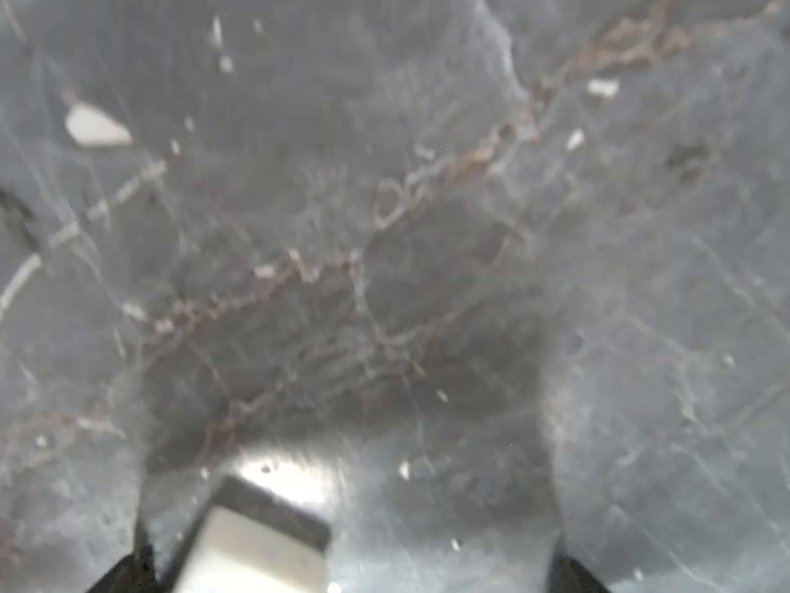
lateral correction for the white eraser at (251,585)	2.1 cm to the left
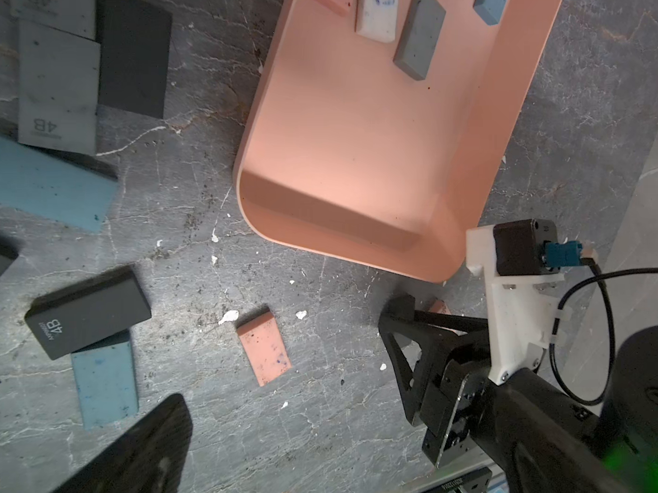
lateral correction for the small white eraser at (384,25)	2.5 cm to the right
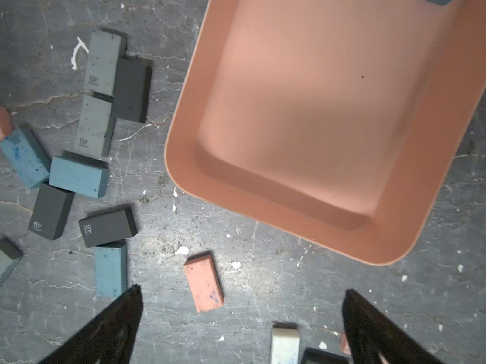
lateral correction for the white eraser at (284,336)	3.6 cm to the right
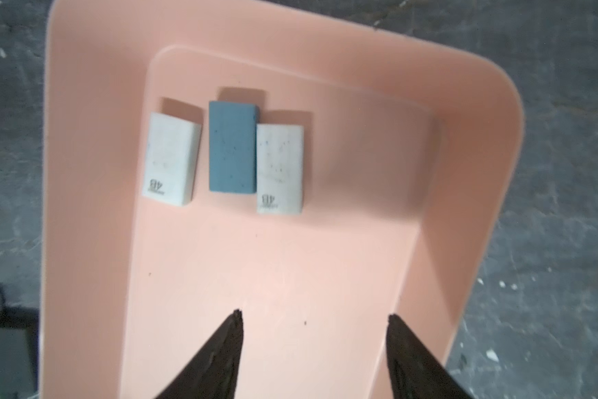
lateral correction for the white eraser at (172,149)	7.9 cm to the left
